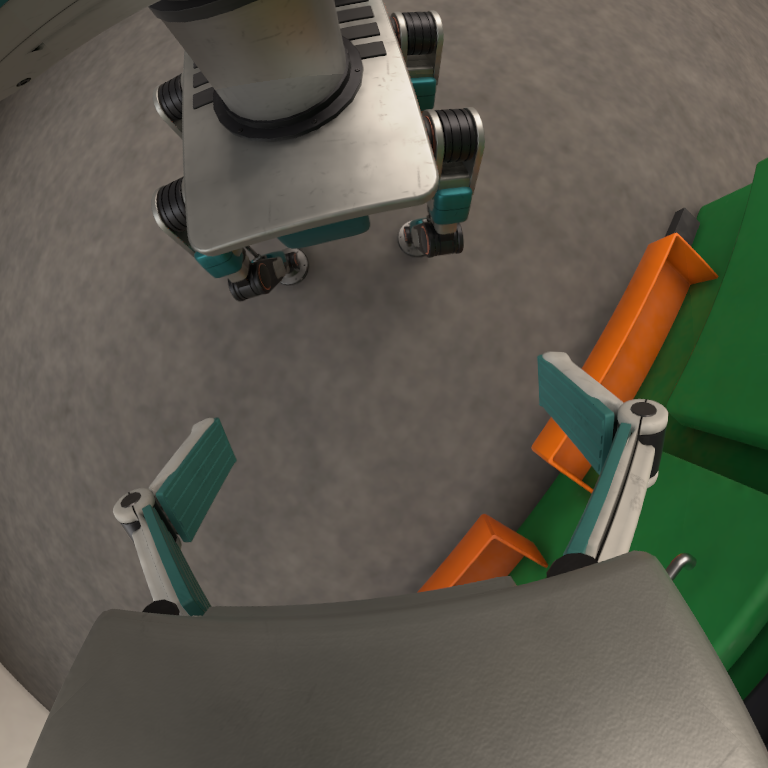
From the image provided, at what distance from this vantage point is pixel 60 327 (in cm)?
100.8

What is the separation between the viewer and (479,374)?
0.957m

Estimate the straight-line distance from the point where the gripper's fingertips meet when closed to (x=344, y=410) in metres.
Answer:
0.816

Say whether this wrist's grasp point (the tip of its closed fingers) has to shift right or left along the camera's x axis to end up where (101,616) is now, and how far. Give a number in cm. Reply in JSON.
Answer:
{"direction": "left", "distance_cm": 4.9}

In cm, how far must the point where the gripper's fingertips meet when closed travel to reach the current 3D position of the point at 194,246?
36.9

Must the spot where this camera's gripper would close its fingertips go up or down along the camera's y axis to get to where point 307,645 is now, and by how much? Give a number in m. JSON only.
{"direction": "down", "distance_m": 0.023}

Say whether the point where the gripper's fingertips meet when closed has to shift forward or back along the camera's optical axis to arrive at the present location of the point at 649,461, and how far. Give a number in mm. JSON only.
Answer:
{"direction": "back", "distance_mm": 78}

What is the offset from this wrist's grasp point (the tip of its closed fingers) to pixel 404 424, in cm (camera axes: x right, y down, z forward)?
(5.3, 8.8, 80.4)

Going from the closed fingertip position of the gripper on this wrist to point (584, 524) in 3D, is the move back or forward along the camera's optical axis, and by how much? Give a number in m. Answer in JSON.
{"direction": "back", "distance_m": 0.098}

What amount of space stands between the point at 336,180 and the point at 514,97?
34.86 inches

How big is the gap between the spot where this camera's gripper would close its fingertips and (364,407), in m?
0.808

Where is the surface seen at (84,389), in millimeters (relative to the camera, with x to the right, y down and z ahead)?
(-960, 18, 1018)

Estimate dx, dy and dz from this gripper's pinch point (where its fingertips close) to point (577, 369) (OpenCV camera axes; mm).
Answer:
(78, -17, -31)

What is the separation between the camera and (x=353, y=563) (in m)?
1.012

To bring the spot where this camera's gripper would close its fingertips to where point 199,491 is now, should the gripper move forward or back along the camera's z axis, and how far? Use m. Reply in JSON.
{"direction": "back", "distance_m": 0.031}

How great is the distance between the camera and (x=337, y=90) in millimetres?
367

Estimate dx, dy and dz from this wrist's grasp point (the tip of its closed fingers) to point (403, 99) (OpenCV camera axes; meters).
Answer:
(0.026, -0.349, 0.213)

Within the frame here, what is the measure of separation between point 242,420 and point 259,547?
0.370m

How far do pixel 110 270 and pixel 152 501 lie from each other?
4.000ft

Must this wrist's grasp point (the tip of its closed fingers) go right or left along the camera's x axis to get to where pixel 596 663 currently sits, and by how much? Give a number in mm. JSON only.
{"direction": "right", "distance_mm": 27}
